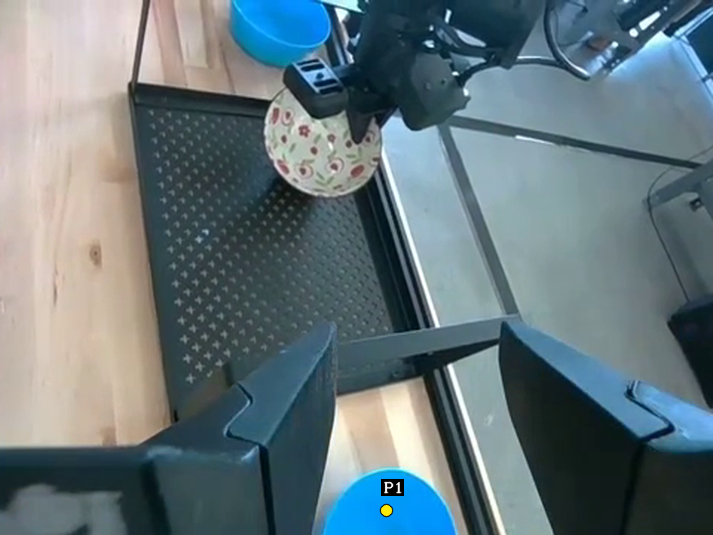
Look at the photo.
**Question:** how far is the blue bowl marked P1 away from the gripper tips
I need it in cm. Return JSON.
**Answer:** {"value_cm": 33.0}

